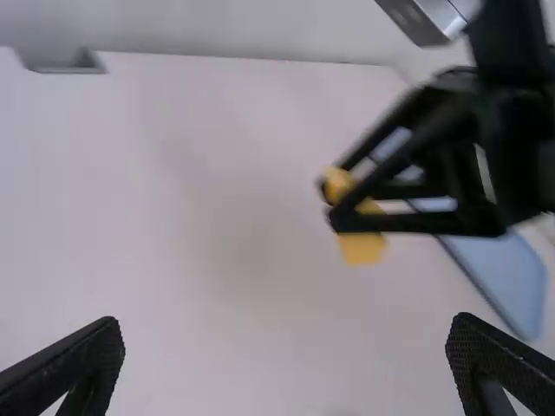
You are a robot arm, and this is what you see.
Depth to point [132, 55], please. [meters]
0.353 m
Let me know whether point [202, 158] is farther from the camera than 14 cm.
yes
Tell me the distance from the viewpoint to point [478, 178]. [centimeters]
14.4 cm
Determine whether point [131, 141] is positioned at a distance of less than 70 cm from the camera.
yes
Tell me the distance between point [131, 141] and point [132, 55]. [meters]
0.126 m
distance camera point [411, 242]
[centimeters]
44.4 cm
